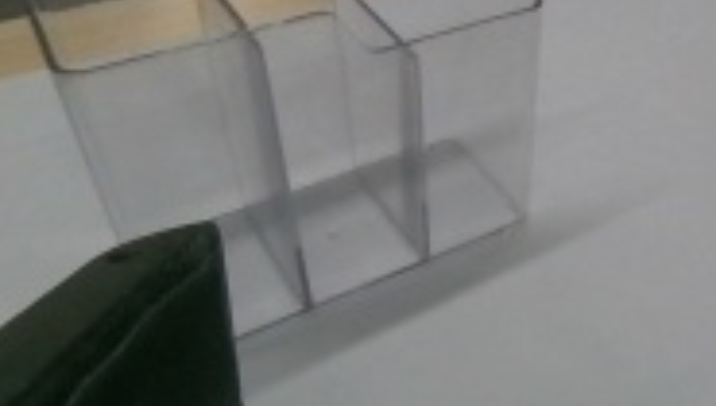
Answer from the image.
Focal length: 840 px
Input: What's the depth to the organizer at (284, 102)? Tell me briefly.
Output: It's 22 centimetres away.
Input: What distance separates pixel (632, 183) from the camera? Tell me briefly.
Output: Around 30 centimetres.
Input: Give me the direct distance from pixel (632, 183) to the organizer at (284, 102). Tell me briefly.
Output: Roughly 15 centimetres.
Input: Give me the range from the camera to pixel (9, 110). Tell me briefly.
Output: It's roughly 37 centimetres from the lens.
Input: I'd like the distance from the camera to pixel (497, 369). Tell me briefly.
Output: I'd say 25 centimetres.
